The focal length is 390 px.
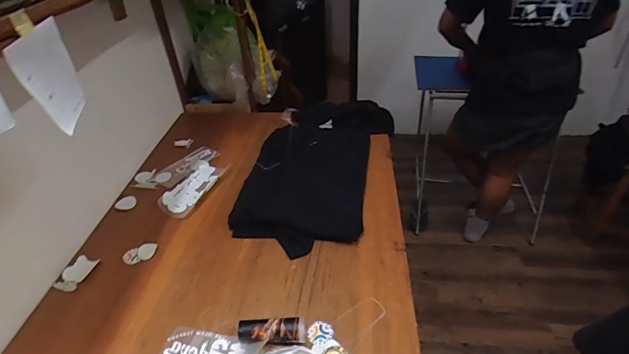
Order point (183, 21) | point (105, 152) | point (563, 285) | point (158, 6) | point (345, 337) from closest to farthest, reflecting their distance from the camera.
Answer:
point (345, 337) → point (105, 152) → point (158, 6) → point (183, 21) → point (563, 285)

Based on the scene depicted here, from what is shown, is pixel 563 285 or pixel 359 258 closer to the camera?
pixel 359 258

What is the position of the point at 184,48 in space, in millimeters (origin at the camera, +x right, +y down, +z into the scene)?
(-567, -559, 1685)

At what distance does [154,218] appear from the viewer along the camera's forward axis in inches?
46.13

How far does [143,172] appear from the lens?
52.51 inches

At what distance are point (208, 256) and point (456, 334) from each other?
1.208m

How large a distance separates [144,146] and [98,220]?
380mm

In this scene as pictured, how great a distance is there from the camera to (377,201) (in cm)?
116.7

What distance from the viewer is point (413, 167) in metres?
2.470

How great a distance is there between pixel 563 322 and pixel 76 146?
2.054 m

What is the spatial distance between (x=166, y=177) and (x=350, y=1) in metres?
1.644

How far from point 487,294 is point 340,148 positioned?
107.3cm

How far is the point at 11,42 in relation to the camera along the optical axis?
0.522 m

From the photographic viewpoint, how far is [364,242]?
106.3 centimetres

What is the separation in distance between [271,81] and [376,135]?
1.654 feet

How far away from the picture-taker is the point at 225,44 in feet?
5.625

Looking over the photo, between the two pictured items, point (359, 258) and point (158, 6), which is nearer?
point (359, 258)

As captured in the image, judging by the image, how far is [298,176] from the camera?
1308mm

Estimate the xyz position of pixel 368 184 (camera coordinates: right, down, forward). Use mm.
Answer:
(169, 25, 1205)

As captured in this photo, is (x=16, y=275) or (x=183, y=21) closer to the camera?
(x=16, y=275)

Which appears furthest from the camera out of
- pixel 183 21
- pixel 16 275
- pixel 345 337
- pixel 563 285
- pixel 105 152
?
pixel 563 285

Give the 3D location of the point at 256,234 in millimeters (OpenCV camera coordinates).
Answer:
(-161, 159, 1076)

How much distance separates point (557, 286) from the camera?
1871 millimetres
